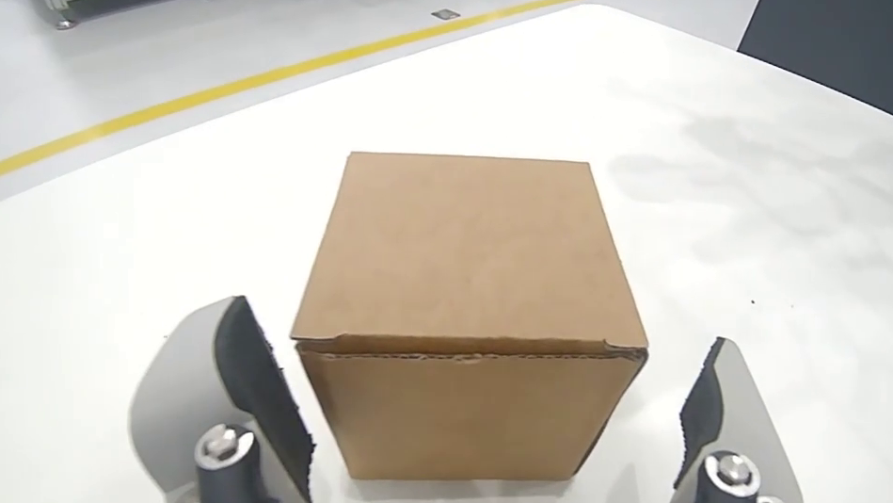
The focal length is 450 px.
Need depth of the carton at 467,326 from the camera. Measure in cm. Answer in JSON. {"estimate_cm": 10.0}
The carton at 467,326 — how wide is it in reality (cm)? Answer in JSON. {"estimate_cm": 7.8}
